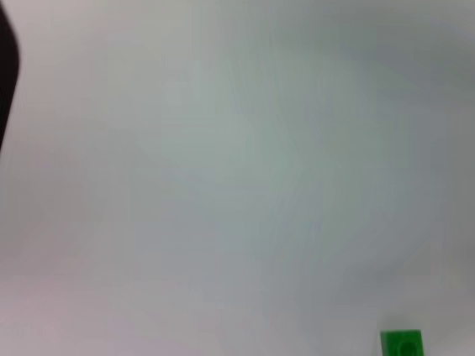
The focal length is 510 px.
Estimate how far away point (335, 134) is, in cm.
26.2
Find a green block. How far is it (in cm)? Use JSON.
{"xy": [397, 342], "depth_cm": 22.9}
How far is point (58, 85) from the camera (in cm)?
26.2
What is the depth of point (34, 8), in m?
0.276
